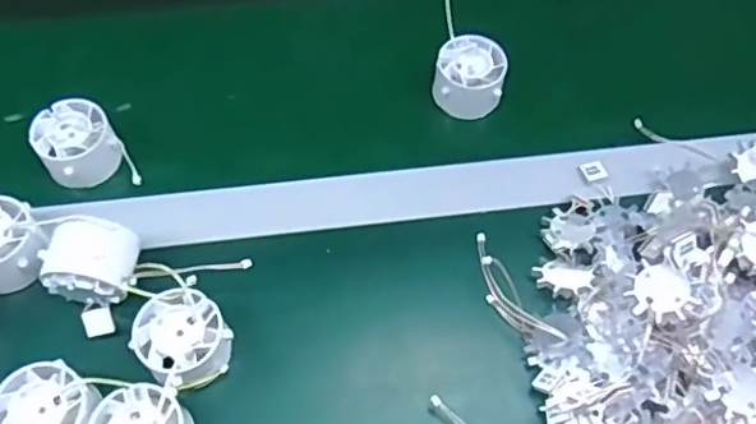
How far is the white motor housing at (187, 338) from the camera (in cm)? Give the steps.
Opposite edges: (128, 343), (232, 342)
True span: about 6.2 cm
Span in pixels = sqrt((232 - 128)^2 + (343 - 342)^2) = 104 px
Focal length: about 720 px
Distance = focal length * true span / span in pixels = 720 * 6.2 / 104 = 42.9 cm
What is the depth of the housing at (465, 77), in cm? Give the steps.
Opposite edges: (469, 34), (469, 120)
True span: about 6.3 cm
Span in pixels = 120 - 34 = 86 px
Distance = focal length * true span / span in pixels = 720 * 6.3 / 86 = 52.7 cm
